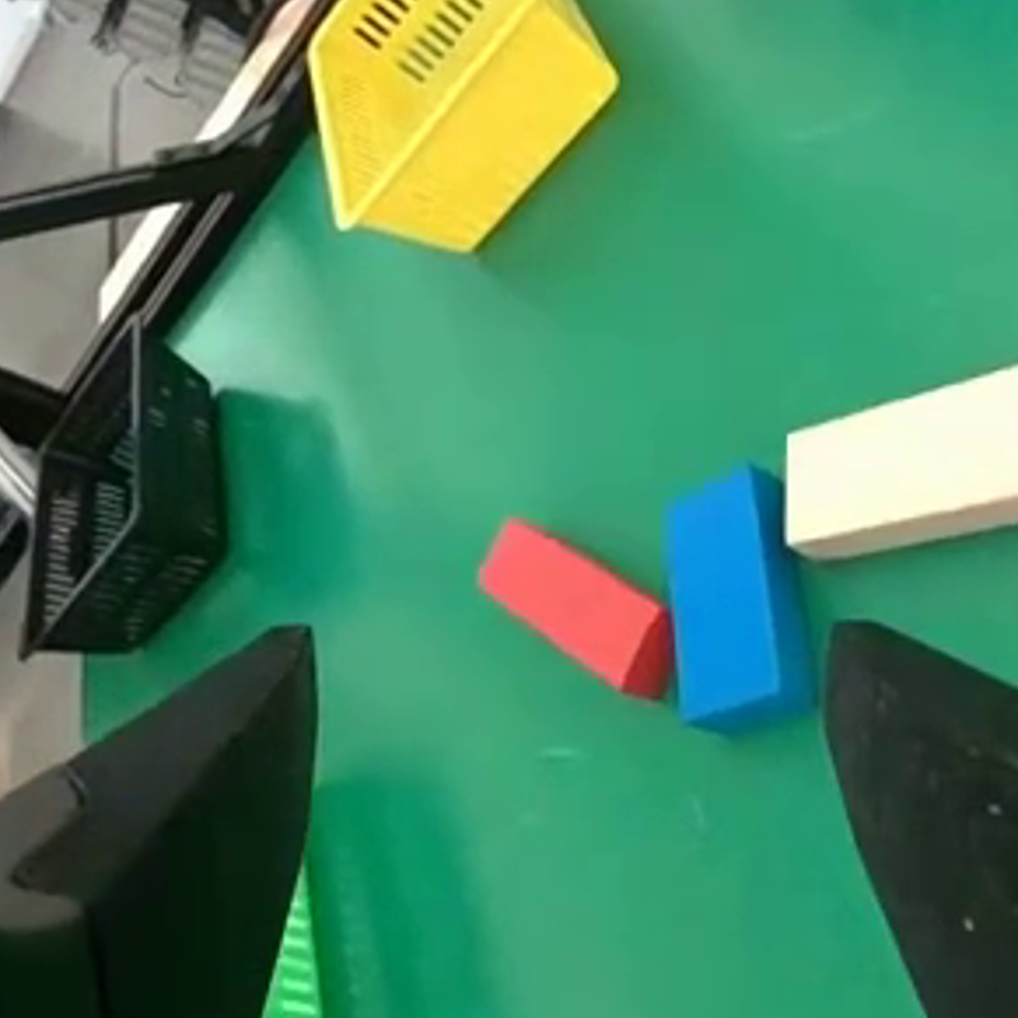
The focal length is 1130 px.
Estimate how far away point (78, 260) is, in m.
3.745
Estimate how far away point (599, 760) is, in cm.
30.8
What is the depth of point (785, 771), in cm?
26.2
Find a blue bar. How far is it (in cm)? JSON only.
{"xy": [729, 599], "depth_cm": 27.3}
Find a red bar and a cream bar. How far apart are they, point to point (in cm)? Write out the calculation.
Red bar: pixel (582, 606), depth: about 31.5 cm
Cream bar: pixel (932, 463), depth: about 24.1 cm
Offset in the image plane: about 7.7 cm
Depth offset = 31.5 - 24.1 = 7.4 cm
Straight-line distance = sqrt(offset in the image plane^2 + depth offset^2) = sqrt(7.7^2 + 7.4^2) = 10.7 cm
